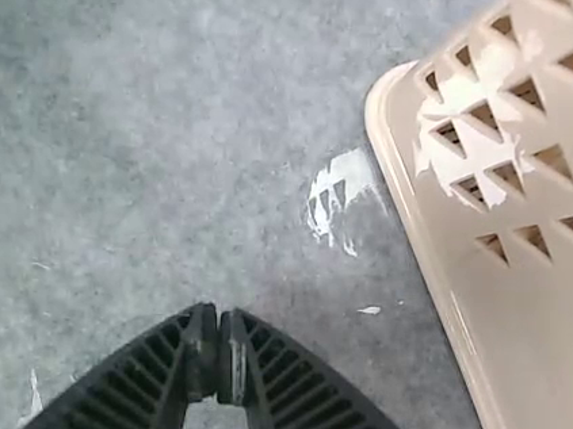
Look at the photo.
Prompt: Is distance camera to pixel (x=37, y=31) smaller than 0.3 meters?
[A] Yes
[B] No
Response: A

Prompt: the camera and pixel (x=388, y=230) less than 0.1 meters apart?
[A] Yes
[B] No
Response: B

Prompt: How far into the scene is pixel (x=558, y=253), counting from the camera?
[A] 0.14 meters
[B] 0.48 meters
[C] 0.26 meters
Response: A

Prompt: How far off is pixel (x=431, y=137) from pixel (x=388, y=230)?
[A] 0.04 meters
[B] 0.02 meters
[C] 0.17 meters
[D] 0.08 meters
Response: A

Prompt: Depth comparison between pixel (x=520, y=43) and pixel (x=258, y=183): which is farther?
[A] pixel (x=258, y=183)
[B] pixel (x=520, y=43)
Response: A

Prompt: What is the Euclidean distance between pixel (x=37, y=31) and pixel (x=520, y=43)?
[A] 0.06 meters
[B] 0.13 meters
Response: B

